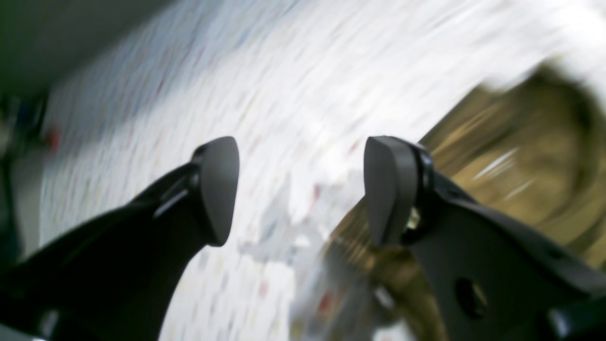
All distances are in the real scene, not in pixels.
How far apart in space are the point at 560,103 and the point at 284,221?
0.256 meters

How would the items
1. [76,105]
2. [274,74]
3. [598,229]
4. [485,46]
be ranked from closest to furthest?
[598,229], [485,46], [274,74], [76,105]

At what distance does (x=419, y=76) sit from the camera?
0.254 metres

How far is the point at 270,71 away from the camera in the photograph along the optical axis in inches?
13.08

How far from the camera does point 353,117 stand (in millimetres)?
268

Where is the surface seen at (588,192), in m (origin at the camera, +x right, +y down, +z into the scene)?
(0.198, 0.014, 0.177)

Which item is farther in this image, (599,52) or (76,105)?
(76,105)

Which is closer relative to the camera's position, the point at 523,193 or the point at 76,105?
the point at 523,193

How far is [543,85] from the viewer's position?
0.207m

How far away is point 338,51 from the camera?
301 mm

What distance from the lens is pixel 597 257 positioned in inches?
6.58

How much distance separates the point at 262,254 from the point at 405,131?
188 millimetres

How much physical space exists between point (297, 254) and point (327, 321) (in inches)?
2.53

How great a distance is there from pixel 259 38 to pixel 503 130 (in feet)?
1.024

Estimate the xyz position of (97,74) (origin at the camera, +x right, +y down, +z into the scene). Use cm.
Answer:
(-39.8, -18.7, 48.0)

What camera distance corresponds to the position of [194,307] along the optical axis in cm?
28.0

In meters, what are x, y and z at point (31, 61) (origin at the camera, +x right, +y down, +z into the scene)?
(-0.545, -0.220, 0.493)

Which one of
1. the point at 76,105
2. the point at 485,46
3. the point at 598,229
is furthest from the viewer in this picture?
the point at 76,105

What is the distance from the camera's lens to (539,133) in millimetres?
200

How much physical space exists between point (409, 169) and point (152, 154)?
38.9 centimetres

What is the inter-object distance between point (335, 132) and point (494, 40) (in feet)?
0.552

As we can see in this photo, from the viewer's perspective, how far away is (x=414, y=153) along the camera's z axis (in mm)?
82

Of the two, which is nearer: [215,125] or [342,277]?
[342,277]
